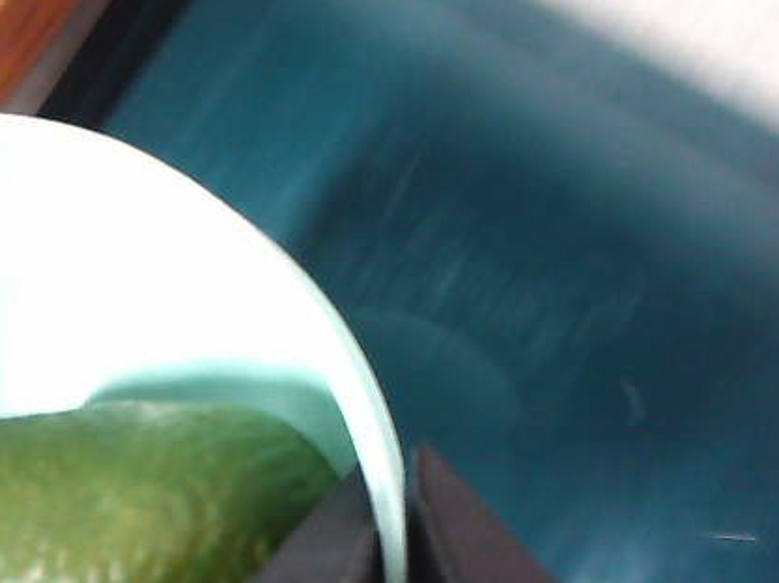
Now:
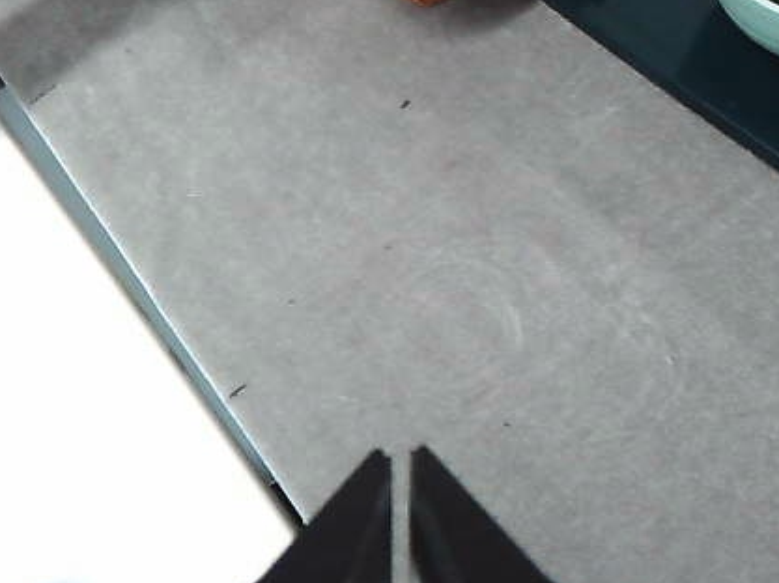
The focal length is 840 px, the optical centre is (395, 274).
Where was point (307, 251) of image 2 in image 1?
out of view
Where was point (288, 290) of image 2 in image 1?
out of view
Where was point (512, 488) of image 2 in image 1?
out of view
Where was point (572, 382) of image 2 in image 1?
out of view
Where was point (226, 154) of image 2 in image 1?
out of view
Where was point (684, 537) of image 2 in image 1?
out of view
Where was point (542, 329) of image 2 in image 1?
out of view
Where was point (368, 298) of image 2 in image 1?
out of view
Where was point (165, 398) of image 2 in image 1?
out of view
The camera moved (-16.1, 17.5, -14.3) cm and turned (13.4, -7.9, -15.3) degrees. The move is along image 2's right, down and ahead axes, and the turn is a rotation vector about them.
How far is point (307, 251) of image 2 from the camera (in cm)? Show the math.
Match in image 1: out of view, so can't triangulate
Depth: about 38.7 cm
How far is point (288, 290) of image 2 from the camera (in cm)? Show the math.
Match in image 1: out of view, so can't triangulate
Depth: about 38.1 cm
